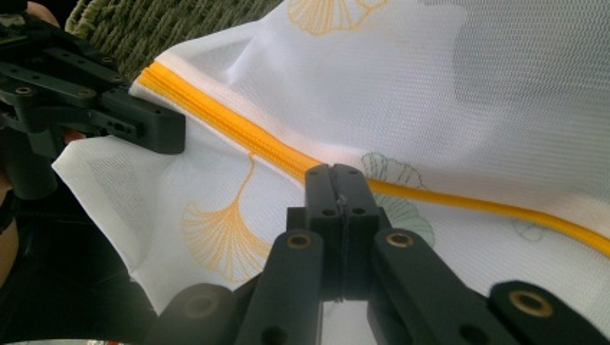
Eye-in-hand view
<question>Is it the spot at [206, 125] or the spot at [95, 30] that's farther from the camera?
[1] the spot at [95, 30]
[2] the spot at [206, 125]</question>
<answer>1</answer>
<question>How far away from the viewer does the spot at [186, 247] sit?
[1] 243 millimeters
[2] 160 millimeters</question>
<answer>2</answer>
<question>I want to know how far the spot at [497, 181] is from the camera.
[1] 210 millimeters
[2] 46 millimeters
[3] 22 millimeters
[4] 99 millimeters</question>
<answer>4</answer>
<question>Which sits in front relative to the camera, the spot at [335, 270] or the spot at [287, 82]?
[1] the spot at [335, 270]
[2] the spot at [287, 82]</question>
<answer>1</answer>
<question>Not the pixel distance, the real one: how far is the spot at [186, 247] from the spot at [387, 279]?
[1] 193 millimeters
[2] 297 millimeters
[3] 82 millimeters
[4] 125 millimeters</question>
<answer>4</answer>
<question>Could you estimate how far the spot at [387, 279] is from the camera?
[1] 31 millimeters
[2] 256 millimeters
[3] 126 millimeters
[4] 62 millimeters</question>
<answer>4</answer>
